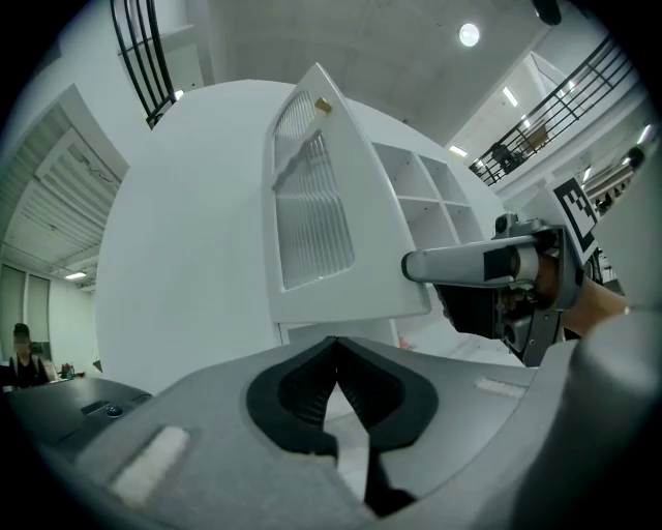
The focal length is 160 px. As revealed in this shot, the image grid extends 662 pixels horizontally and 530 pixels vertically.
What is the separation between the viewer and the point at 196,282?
0.496 metres

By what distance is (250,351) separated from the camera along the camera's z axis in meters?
0.486

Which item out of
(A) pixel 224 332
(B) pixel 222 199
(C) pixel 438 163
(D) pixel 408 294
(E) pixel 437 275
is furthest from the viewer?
(C) pixel 438 163

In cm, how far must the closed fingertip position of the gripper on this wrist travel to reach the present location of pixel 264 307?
51.8

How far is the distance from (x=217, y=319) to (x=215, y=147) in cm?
93.5

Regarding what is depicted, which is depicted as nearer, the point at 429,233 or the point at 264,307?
the point at 264,307

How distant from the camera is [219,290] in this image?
0.514 m

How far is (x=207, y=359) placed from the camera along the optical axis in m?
0.433

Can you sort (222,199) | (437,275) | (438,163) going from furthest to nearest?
(438,163), (222,199), (437,275)

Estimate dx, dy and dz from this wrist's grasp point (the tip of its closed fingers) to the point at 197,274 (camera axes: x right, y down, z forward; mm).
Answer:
(-541, -5, 394)

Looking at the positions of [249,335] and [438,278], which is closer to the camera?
[438,278]

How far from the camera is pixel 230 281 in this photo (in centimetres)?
53.2

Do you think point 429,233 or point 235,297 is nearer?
point 235,297

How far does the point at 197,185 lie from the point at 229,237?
0.372m

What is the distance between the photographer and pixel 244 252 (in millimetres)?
573

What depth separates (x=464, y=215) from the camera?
670mm

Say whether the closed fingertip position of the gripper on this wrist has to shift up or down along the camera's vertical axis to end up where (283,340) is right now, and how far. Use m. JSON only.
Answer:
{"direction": "down", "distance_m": 0.115}

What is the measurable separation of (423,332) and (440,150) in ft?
5.867

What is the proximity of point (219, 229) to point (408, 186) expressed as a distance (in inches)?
36.08

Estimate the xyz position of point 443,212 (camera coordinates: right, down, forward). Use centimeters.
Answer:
(46.5, -20.9, 55.8)

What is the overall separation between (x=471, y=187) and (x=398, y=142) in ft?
2.969

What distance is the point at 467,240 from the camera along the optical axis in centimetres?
68.2

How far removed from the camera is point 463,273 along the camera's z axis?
0.082m

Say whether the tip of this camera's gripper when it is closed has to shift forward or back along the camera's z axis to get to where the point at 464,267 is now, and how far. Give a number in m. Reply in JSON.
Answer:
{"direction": "back", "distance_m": 0.029}

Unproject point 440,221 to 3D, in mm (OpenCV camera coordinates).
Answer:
(460, -177, 577)

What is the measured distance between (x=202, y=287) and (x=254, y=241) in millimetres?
278

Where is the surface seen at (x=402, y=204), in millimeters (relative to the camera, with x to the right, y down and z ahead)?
(271, -223, 549)
